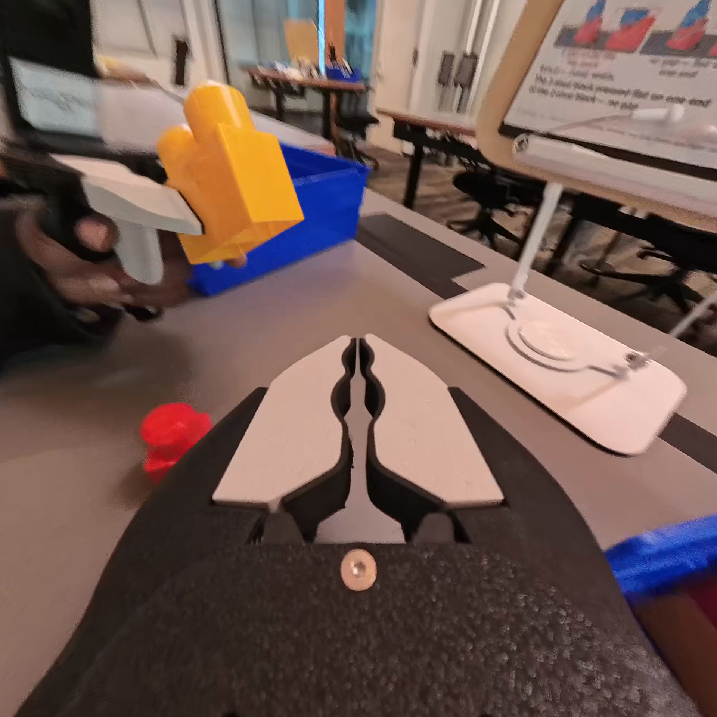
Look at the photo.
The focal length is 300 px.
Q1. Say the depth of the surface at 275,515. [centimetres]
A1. 6.1

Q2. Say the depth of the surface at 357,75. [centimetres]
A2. 286.7

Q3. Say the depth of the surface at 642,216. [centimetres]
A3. 128.0

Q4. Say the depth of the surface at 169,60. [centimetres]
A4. 454.6

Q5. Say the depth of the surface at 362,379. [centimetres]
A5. 27.2

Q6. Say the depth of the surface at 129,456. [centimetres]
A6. 20.3

